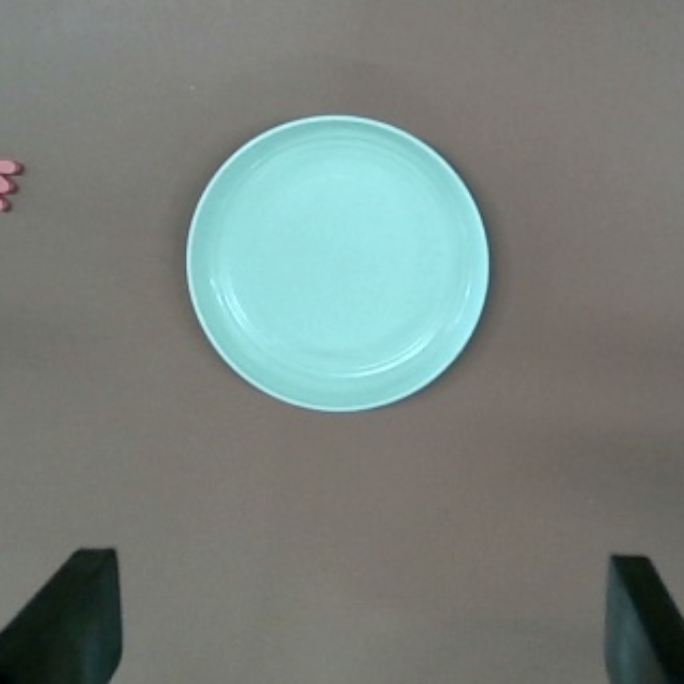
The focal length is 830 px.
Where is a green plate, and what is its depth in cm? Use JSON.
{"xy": [337, 245], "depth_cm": 56.6}
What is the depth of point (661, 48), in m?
0.546
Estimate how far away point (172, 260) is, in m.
0.575
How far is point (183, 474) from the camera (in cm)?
60.5
